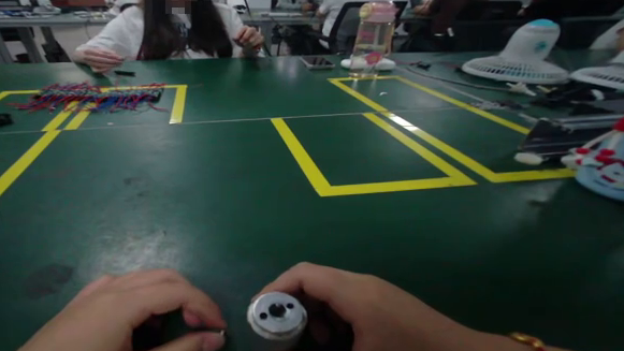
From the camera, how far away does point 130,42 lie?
3.228 ft

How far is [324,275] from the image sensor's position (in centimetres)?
20.6

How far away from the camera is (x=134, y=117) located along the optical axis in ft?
1.77

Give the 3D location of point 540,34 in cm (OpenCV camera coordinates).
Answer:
(51.9, -44.2, 86.6)

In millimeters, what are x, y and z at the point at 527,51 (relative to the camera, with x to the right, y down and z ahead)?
(498, -398, 882)

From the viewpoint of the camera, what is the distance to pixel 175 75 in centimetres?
104.8

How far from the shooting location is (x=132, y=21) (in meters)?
0.97

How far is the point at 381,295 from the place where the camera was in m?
0.20

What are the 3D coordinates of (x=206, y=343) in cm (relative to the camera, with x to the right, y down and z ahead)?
(-6.4, 13.2, 20.0)

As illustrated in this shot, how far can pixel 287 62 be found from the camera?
989 mm

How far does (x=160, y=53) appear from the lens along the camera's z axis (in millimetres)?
1000

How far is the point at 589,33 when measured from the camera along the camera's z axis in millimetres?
1913
